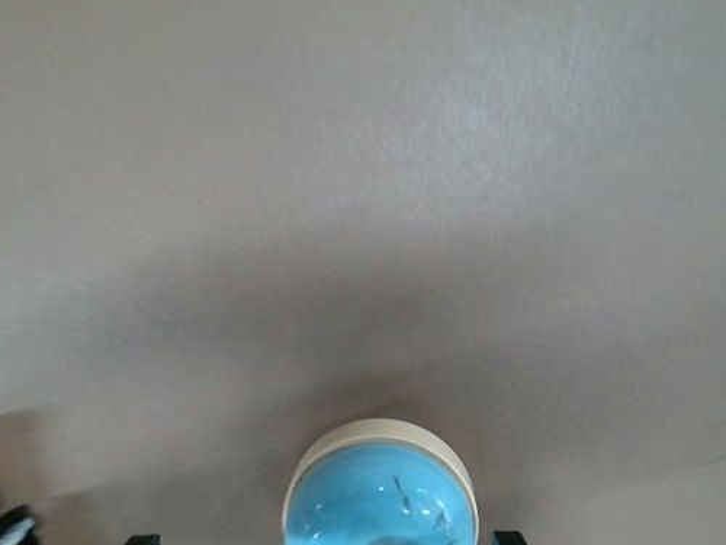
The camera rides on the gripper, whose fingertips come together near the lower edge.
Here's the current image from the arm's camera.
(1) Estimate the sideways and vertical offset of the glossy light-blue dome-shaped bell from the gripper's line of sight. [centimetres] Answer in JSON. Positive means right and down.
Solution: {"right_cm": 1.6, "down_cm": -1.0}
